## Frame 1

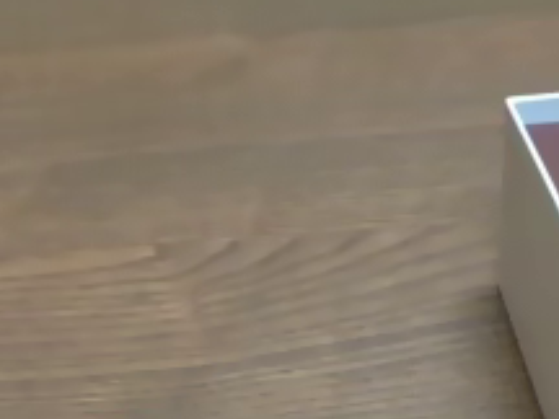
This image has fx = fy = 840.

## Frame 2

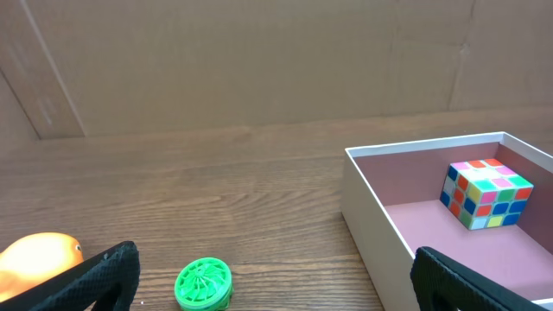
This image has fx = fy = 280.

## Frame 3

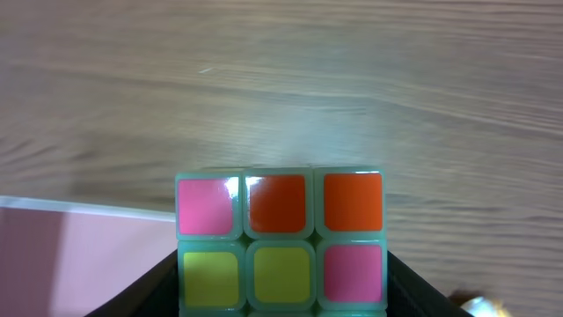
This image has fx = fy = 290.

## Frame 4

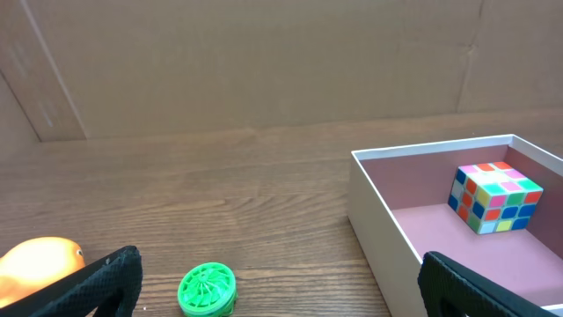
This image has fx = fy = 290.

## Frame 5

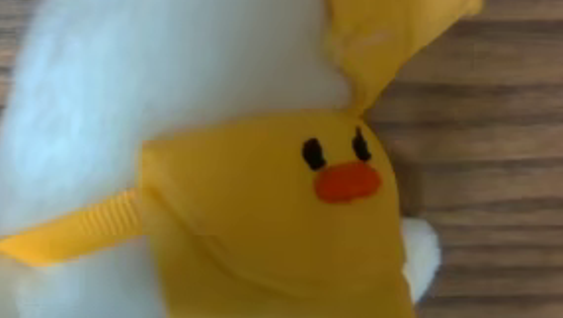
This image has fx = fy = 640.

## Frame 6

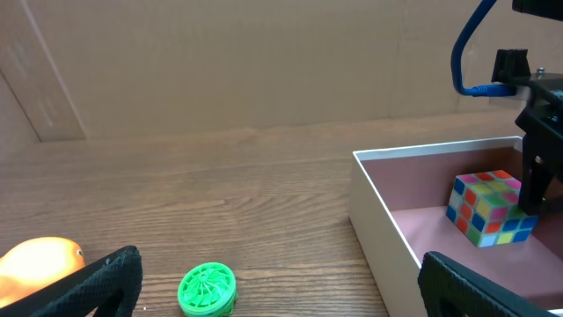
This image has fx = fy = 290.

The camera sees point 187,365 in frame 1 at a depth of 0.344m.
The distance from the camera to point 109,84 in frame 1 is 0.557m.
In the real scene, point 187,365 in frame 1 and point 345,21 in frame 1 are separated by 0.332m, point to point.
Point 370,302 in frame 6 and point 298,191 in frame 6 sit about 0.180m from each other.
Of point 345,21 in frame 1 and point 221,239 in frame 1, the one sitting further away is point 345,21 in frame 1.
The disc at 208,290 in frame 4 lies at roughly 0.246m from the camera.
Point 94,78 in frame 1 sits 0.567m from the camera.
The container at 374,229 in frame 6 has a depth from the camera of 0.258m.
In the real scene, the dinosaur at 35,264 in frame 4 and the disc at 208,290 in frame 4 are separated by 0.161m, point to point.
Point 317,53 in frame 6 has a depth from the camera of 0.535m.
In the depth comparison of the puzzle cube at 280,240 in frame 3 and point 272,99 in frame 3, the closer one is the puzzle cube at 280,240 in frame 3.
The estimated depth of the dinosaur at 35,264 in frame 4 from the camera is 0.257m.
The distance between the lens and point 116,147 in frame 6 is 0.559m.
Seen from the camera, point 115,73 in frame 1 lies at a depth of 0.567m.
